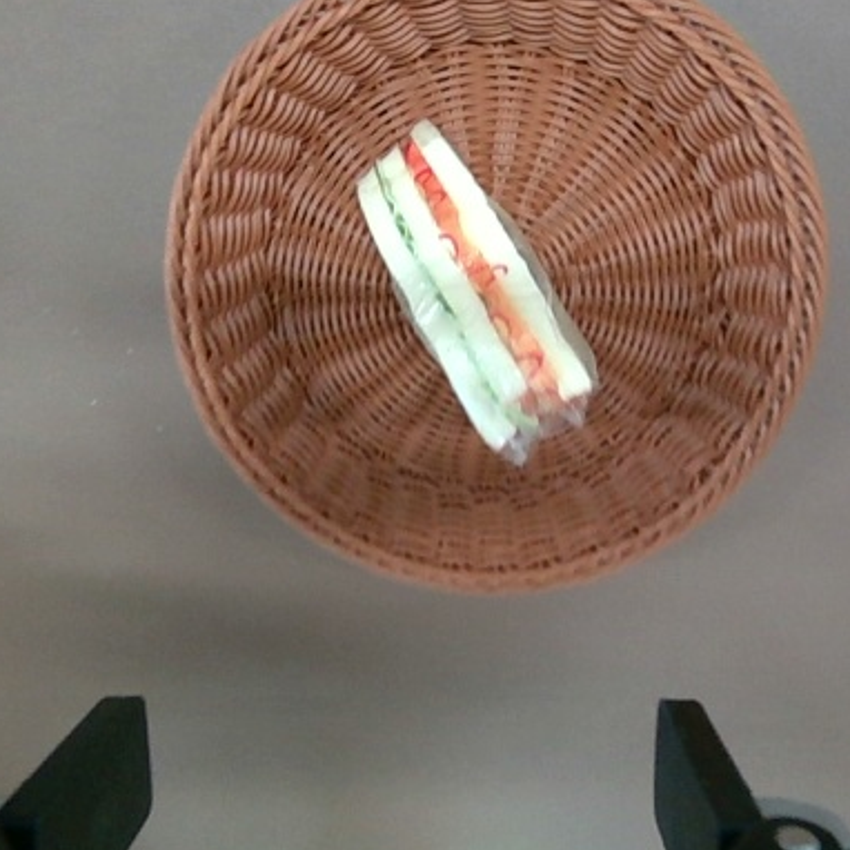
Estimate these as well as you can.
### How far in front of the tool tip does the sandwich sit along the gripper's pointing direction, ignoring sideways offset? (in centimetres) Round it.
19 centimeters

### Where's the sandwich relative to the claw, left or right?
right

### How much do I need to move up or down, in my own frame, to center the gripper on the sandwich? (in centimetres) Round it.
8 centimeters up

